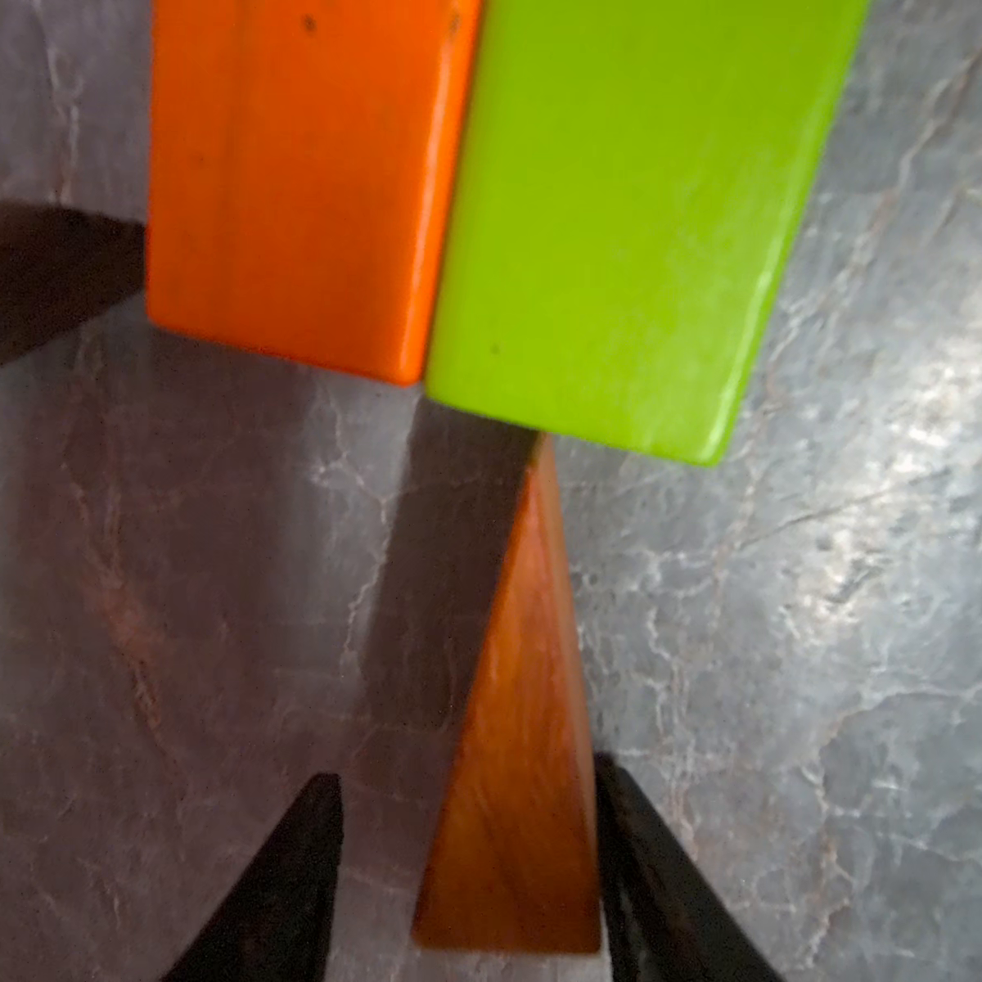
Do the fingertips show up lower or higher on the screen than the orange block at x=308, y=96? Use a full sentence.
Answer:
In the camera image, the fingertips appear lower than the orange block at x=308, y=96.
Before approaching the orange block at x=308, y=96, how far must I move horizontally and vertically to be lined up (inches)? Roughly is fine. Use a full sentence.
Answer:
For the TCP to aim directly at the orange block at x=308, y=96, the required in-plane correction is 1 in left and 4 in up.
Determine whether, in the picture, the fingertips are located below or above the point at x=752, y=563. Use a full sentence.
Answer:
The fingertips appear below the point at x=752, y=563 in the picture.
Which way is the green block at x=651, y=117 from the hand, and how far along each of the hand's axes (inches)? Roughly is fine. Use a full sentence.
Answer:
Measured from the fingertips in the gripper frame, the green block at x=651, y=117 lies 1 in right, 4 in up and 0 in back.
